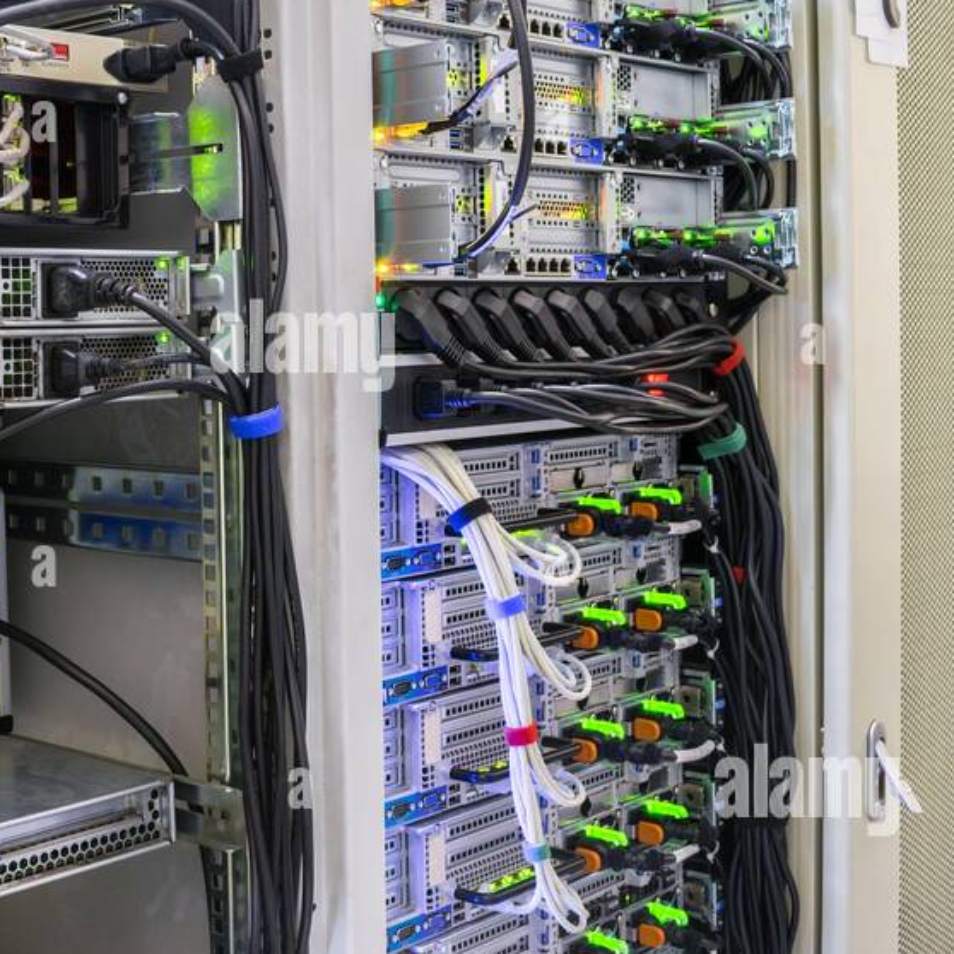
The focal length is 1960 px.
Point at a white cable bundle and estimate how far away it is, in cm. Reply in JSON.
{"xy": [515, 664], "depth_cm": 137.5}
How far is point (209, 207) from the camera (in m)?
1.32
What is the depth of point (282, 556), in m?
1.27
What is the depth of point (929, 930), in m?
1.75
